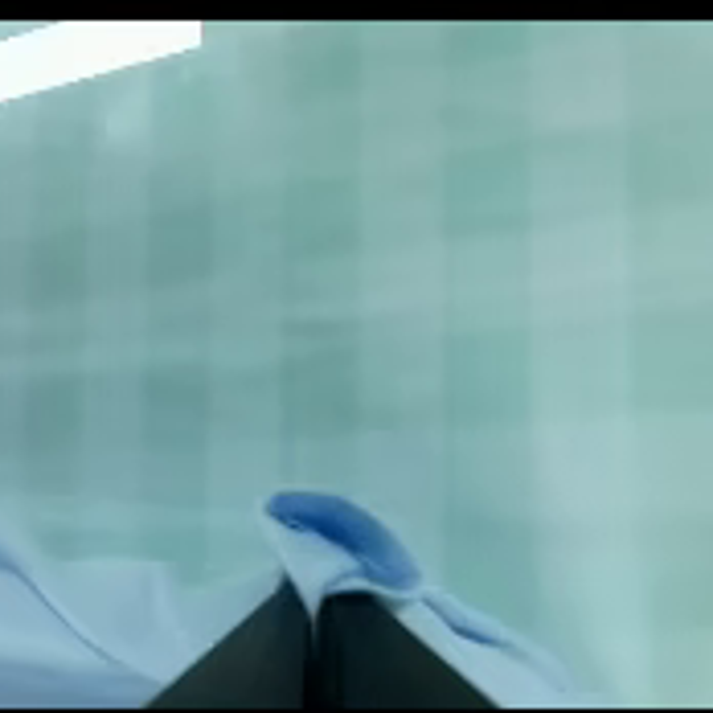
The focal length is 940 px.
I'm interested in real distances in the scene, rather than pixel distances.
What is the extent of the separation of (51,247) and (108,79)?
0.098 m

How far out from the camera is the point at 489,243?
420 millimetres

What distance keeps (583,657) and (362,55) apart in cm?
29.4

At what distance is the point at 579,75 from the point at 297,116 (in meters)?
0.136

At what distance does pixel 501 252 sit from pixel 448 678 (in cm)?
29.8

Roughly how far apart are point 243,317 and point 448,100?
0.458 ft

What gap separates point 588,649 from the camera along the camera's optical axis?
37.1 cm

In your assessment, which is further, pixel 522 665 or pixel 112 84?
pixel 112 84

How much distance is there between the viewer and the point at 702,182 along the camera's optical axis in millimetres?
392

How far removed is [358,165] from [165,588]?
22.5 centimetres

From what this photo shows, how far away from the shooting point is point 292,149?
46.9cm

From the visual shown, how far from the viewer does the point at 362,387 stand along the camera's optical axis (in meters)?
0.431

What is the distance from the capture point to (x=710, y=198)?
0.389 m

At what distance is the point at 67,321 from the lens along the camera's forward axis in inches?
19.86

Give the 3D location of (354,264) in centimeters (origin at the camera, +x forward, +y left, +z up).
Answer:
(44.3, 0.1, 4.3)

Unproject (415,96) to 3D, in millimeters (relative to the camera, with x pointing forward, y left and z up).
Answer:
(449, -27, 121)

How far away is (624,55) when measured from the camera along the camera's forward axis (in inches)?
16.38

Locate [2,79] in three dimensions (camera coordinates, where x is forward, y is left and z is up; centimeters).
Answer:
(55.4, 20.8, 16.2)

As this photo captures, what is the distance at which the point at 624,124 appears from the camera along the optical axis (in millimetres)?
409
